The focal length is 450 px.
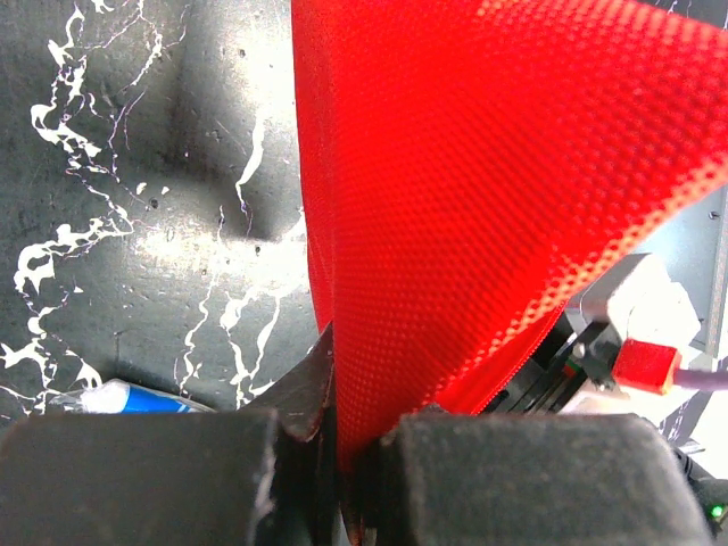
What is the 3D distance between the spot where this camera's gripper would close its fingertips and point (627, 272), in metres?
0.119

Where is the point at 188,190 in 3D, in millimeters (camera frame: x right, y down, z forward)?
(-92, -47, 244)

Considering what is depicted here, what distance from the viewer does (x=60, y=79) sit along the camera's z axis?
20.2cm

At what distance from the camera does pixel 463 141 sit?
6.3 cm

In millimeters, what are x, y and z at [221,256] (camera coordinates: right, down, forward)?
(-80, -12, 265)

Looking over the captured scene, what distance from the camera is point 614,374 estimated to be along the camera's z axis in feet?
0.563

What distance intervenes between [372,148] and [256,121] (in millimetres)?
194

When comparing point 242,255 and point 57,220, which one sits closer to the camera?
point 57,220

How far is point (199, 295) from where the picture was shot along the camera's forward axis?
0.267 m

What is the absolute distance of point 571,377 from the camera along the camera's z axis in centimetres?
22.5

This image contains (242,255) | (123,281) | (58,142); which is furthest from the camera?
(242,255)

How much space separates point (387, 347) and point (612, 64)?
0.048m

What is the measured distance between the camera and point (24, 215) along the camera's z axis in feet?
0.704

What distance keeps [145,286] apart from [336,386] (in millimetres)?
202

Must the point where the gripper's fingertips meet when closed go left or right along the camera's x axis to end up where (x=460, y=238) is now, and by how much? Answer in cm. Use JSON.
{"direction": "right", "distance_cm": 1.6}

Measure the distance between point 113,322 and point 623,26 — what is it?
26.7cm

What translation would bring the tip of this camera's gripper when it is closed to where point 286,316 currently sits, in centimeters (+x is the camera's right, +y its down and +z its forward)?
(-4.5, 0.8, 15.0)

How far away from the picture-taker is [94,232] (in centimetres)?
23.1

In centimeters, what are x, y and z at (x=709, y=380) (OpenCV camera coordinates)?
(12.2, 3.6, 15.3)

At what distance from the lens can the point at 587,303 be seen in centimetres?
18.2

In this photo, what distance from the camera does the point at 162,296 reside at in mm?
258

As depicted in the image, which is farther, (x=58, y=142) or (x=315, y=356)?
(x=58, y=142)

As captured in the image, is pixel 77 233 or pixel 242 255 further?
pixel 242 255

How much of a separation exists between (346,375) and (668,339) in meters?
0.164

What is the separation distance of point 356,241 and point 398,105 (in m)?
0.023

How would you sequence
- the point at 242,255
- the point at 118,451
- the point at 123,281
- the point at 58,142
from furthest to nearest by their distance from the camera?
the point at 242,255, the point at 123,281, the point at 58,142, the point at 118,451

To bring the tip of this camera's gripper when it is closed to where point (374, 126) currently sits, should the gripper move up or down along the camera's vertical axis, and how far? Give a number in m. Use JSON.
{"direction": "up", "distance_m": 0.043}
